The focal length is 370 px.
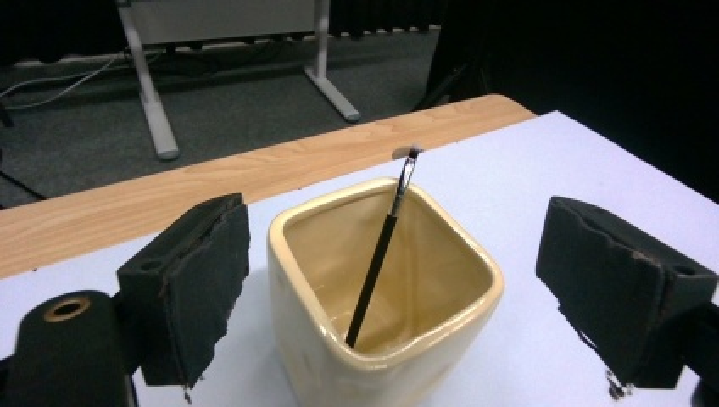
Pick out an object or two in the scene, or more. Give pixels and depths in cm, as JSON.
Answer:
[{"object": "brush", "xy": [382, 255], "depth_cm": 19.0}, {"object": "cup", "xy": [382, 338], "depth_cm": 23.6}]

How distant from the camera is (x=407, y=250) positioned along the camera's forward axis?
0.206 meters

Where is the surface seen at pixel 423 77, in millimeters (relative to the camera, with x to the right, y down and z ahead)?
(335, -671, 1945)

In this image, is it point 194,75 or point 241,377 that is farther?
point 194,75

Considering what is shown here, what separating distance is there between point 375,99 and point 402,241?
1.595 meters

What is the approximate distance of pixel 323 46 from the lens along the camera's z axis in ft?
5.272

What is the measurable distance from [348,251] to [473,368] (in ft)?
0.378

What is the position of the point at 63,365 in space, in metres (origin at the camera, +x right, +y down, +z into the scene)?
(-0.040, 0.022, 0.049)

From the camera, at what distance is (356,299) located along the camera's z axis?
0.793ft

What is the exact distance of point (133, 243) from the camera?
276mm

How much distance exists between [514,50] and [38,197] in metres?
1.538

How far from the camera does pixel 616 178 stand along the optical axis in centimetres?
40.9

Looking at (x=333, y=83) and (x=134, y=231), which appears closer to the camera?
(x=134, y=231)

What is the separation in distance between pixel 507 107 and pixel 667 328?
0.533 m

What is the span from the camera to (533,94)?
116.4 cm

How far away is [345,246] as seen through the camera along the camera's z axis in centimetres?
20.8

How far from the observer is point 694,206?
39.0cm

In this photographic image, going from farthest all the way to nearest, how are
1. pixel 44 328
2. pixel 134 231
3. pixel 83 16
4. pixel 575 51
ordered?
pixel 83 16
pixel 575 51
pixel 134 231
pixel 44 328
